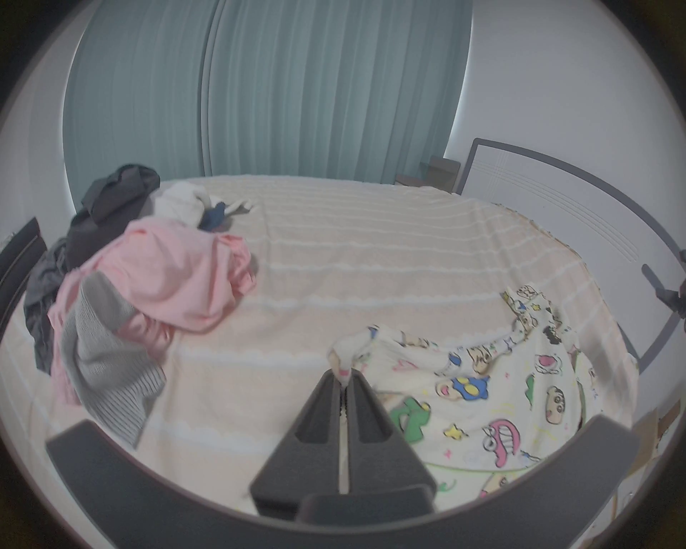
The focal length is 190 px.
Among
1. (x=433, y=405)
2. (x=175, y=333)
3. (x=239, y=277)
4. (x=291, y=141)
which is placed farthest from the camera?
(x=291, y=141)

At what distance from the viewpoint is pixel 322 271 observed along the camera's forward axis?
0.288m

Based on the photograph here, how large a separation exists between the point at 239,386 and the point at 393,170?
1574 mm

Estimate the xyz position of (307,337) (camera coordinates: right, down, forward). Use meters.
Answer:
(-0.037, 0.069, 0.192)

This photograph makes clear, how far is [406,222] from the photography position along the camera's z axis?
0.528 meters

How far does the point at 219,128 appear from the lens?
2.679 feet

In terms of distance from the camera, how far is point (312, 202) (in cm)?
55.7

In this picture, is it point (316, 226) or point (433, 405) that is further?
point (316, 226)

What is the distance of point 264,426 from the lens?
11.7 cm

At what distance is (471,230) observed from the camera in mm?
532

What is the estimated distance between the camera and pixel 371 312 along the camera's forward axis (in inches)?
9.20

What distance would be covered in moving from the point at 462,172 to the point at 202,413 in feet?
5.264

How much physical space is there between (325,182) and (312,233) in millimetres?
573

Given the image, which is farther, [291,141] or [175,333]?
[291,141]

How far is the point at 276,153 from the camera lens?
3.345 ft

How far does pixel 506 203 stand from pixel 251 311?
1.250 metres

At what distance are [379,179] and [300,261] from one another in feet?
4.131

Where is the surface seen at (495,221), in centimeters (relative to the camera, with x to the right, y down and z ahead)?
(55.7, -19.3, 53.7)

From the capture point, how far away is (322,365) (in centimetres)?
17.0

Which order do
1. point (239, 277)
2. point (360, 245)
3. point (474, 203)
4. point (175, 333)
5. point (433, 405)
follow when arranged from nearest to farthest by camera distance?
point (433, 405) → point (175, 333) → point (239, 277) → point (360, 245) → point (474, 203)

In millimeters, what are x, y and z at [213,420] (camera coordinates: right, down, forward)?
(-108, 123, 109)

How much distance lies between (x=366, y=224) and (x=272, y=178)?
625 millimetres

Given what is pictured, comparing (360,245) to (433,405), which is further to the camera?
(360,245)
